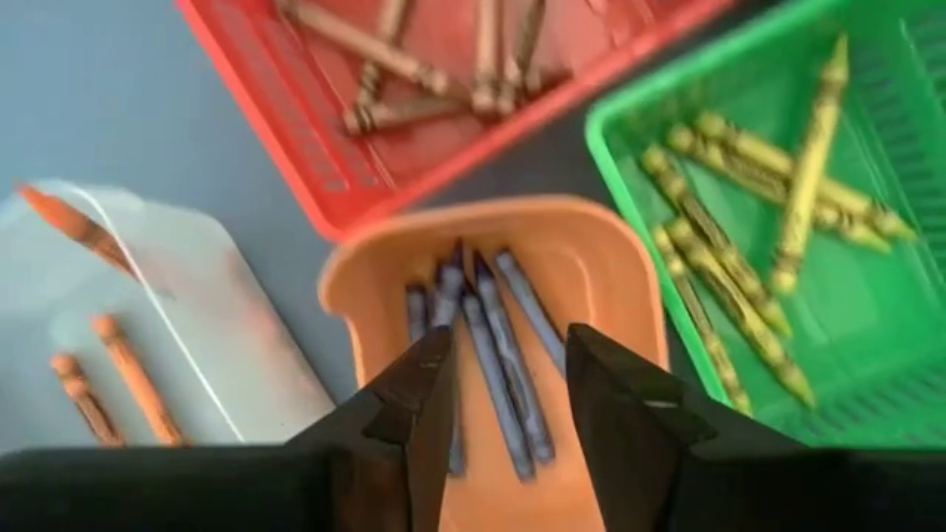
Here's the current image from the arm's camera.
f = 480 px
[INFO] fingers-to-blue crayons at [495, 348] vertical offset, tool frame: Down: 2 inches
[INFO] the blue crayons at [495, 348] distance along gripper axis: 3 inches
